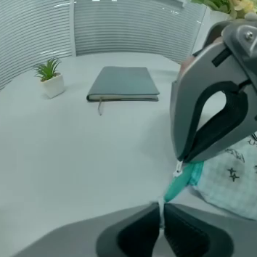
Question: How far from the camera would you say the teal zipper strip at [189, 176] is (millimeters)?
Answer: Roughly 95 mm.

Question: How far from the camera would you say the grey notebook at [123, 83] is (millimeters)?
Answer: Roughly 265 mm.

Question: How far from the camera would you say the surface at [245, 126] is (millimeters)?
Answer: Roughly 74 mm.

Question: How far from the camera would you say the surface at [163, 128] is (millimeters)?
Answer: Roughly 175 mm.

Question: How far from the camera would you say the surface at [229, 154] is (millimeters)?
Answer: Roughly 92 mm.

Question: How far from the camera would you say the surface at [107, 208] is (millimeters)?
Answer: Roughly 95 mm.

